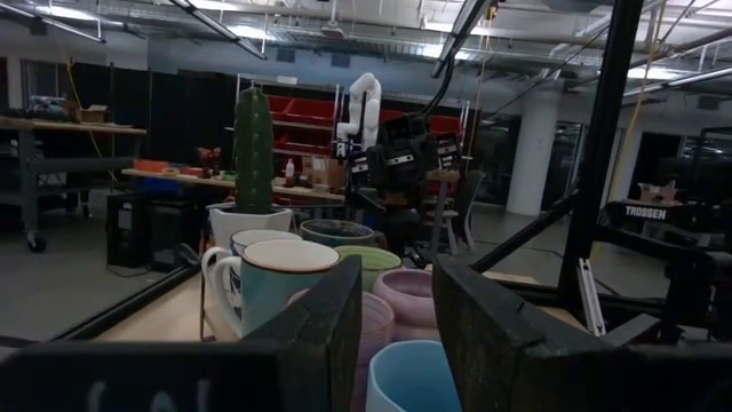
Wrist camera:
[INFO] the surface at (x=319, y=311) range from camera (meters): 0.07
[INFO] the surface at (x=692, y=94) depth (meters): 4.42
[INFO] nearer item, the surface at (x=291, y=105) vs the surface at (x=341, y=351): surface at (x=341, y=351)
